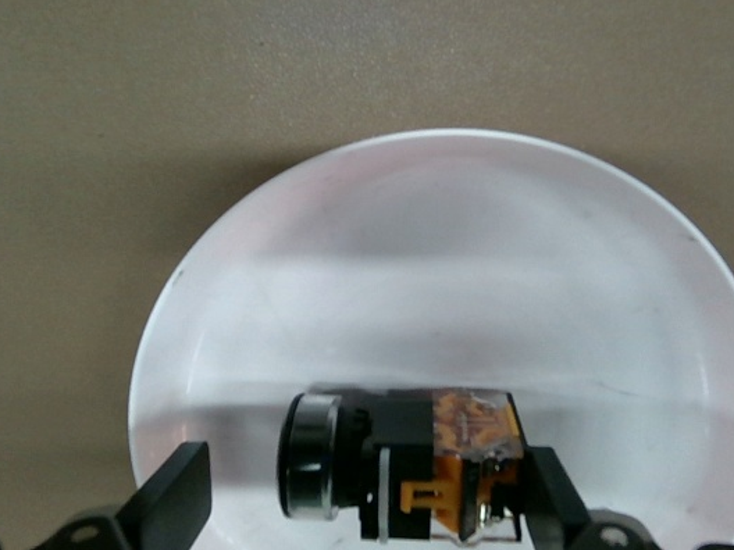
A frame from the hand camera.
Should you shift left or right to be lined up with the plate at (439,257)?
right

